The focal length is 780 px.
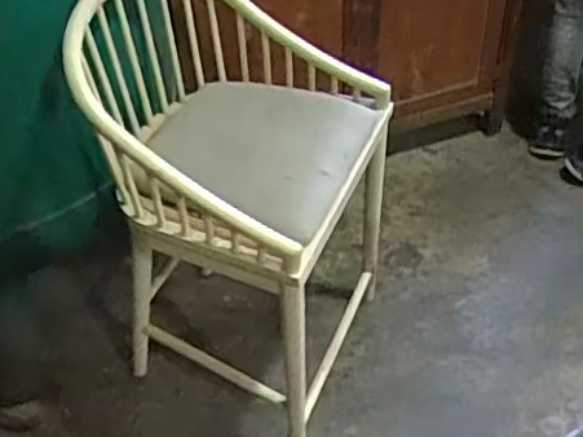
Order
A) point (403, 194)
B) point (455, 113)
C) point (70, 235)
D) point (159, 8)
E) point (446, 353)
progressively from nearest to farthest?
point (159, 8) < point (70, 235) < point (446, 353) < point (403, 194) < point (455, 113)

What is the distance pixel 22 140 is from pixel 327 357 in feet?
2.672

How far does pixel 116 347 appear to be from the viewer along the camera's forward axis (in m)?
1.776

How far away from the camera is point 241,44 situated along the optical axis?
142.0 centimetres

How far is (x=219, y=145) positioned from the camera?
152.5cm

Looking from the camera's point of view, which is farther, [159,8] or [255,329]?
[255,329]

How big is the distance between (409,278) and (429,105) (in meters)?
0.597

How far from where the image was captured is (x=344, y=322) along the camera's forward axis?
1830 mm

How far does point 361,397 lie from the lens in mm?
1694

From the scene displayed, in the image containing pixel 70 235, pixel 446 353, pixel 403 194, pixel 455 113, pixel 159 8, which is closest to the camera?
pixel 159 8

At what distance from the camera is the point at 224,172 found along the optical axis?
5.211 ft

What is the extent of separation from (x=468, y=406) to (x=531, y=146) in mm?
830

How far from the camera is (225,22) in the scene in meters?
1.401

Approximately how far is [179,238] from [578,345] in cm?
96.9

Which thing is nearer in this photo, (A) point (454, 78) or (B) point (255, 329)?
(B) point (255, 329)

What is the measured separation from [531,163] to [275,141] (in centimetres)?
99.9

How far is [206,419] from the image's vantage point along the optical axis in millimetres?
1645

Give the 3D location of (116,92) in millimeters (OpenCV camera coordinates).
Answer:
(-303, -219, 1343)

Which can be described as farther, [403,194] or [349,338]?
[403,194]

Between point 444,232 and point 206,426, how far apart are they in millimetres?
814

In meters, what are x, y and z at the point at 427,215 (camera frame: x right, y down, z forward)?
(0.366, -0.009, 2.098)

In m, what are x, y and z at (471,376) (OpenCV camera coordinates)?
(0.398, 0.351, 1.732)

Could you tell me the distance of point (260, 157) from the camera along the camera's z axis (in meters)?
1.502
